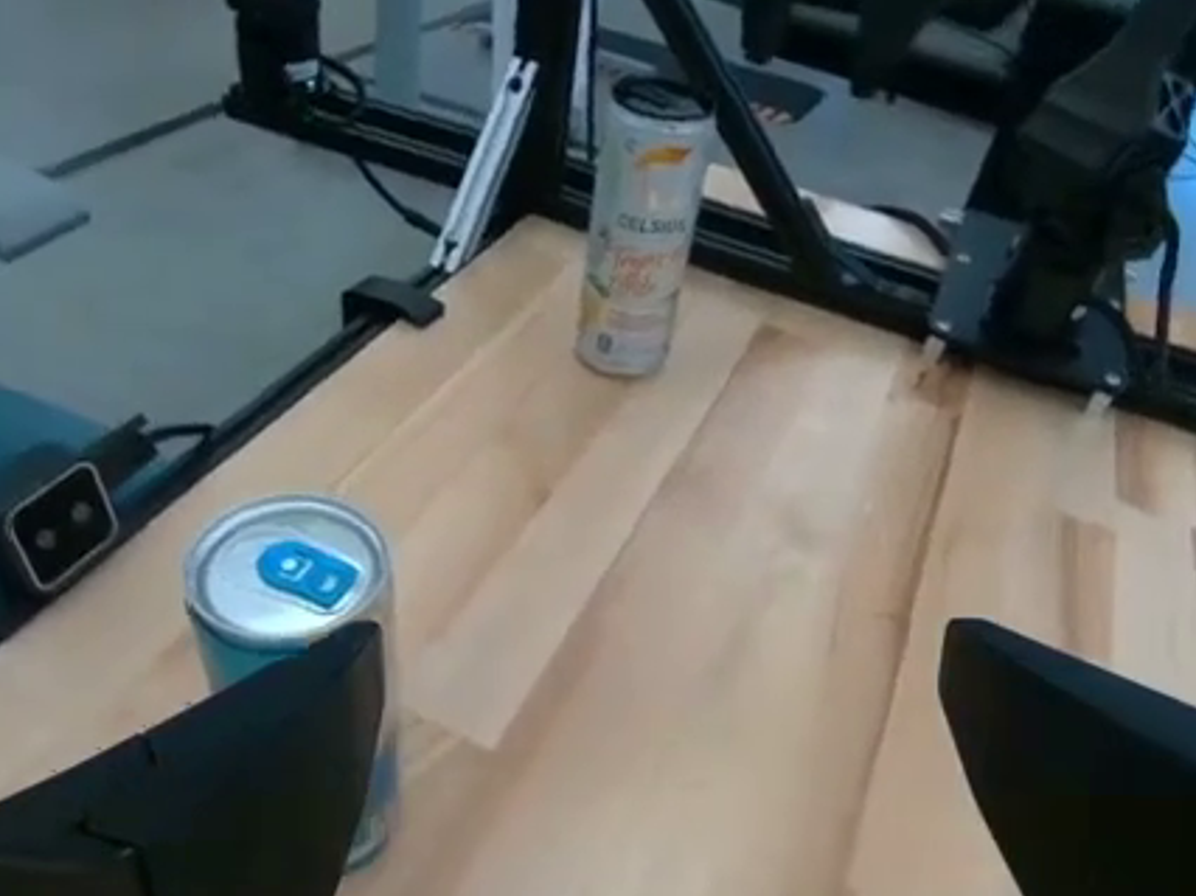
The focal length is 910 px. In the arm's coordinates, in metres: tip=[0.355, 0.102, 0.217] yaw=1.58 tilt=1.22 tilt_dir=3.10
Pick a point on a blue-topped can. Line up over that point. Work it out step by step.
Blue-topped can: at (290, 619)
Going straight down, the gripper lands: below the picture
Offset right in the picture ≈ -0.075 m
Offset up in the picture ≈ 0.084 m
Picture right, in the arm's axes = (cos(yaw), sin(yaw)) = (cos(1.58), sin(1.58)) = (-0.009, 1.000)
Picture up, in the arm's axes = (-sin(yaw), cos(yaw)) = (-1.000, -0.009)
Move = offset right × picture right + offset up × picture up = -0.075 × (-0.009, 1.000) + 0.084 × (-1.000, -0.009) = (-0.083, -0.076) m
Goal = tip + move = (0.355, 0.102) + (-0.083, -0.076) = (0.272, 0.026) m
Distance to move = √((-0.083)² + (-0.076)²) = 0.113 m
Lined up before moving (within 0.02 m)? 0.113 ≥ 0.02, so no
